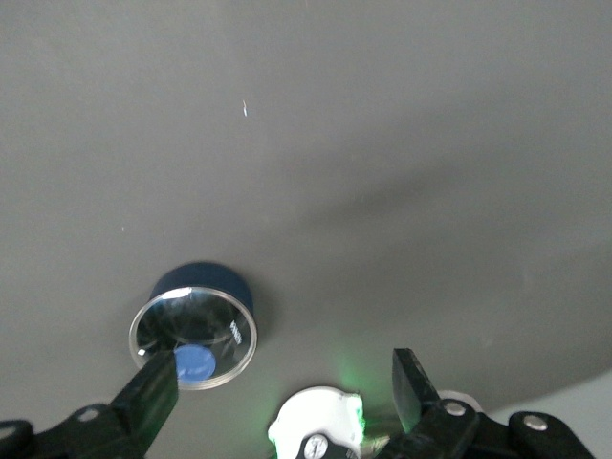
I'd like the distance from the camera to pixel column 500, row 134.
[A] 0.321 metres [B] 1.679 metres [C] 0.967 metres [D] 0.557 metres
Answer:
[D]
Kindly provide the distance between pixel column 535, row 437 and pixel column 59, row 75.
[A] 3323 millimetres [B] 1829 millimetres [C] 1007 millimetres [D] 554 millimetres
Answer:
[D]
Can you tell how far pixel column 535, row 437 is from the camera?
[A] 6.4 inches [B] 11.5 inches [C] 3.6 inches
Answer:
[C]
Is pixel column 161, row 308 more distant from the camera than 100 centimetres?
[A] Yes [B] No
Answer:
[B]
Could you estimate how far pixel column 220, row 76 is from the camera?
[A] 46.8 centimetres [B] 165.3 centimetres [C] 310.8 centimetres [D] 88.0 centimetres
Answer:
[A]
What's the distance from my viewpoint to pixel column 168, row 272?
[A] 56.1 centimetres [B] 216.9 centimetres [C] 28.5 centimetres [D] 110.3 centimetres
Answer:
[A]
